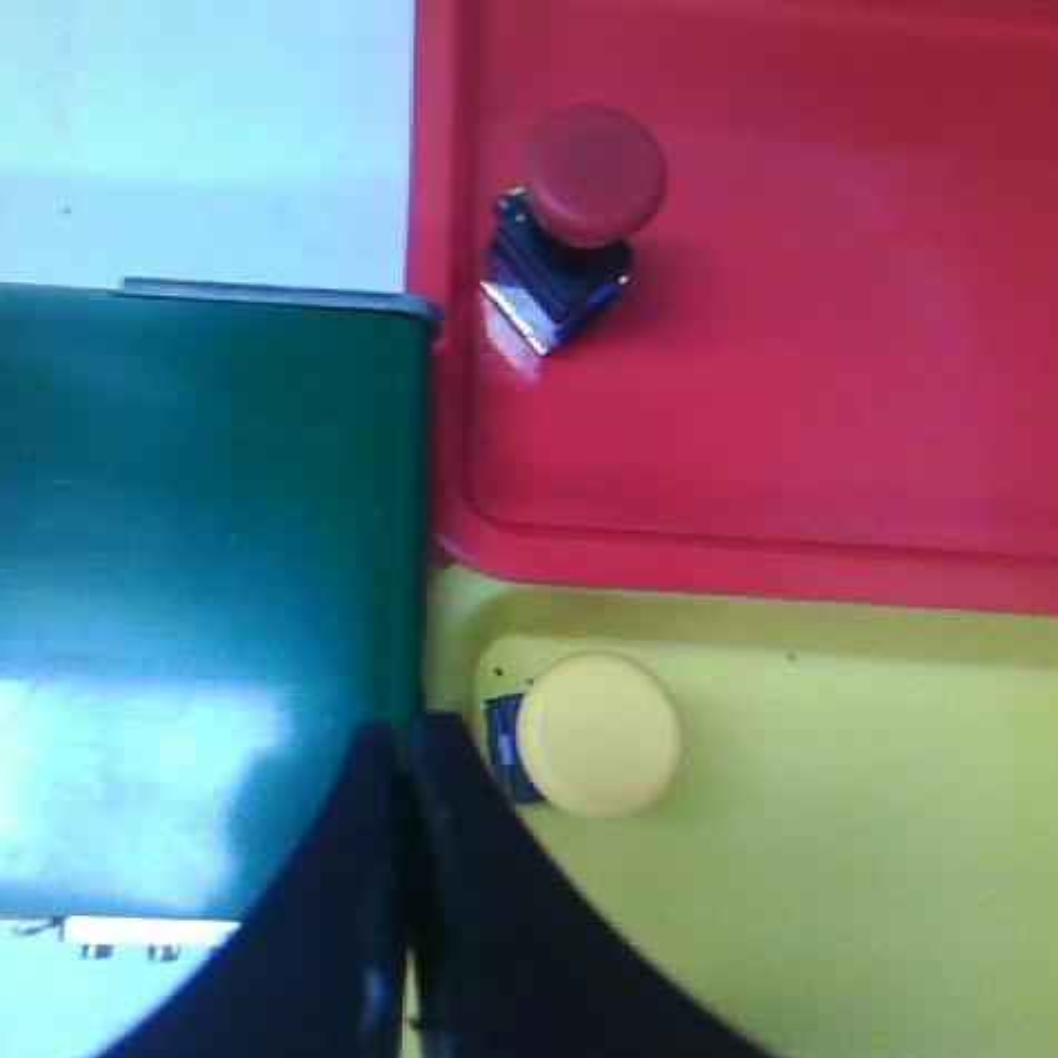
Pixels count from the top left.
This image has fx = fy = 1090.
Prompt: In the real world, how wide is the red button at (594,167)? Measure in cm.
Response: 3.8

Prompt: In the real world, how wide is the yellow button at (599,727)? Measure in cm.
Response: 3.6

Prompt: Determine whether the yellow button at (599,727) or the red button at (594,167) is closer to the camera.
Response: yellow button

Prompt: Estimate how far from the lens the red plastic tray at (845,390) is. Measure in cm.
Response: 35.5

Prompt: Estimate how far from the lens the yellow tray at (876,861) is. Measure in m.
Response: 0.318

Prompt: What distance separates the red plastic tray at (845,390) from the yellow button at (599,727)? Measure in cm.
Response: 16.9

